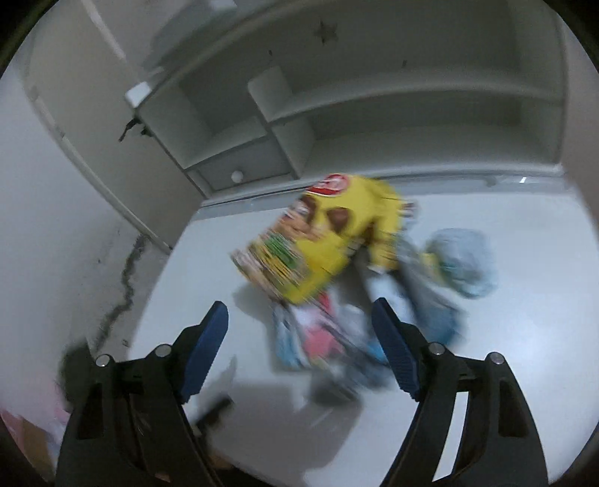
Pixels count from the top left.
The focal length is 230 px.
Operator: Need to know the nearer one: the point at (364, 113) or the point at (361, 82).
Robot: The point at (361, 82)
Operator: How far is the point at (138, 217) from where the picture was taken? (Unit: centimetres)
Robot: 120.4 cm
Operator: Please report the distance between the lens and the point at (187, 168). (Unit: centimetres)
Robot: 44.4 cm
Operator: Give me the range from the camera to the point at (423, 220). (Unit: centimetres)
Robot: 24.9 cm
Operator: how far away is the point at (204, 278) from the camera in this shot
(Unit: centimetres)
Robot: 35.3 cm
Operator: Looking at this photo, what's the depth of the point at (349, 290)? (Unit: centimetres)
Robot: 23.9 cm
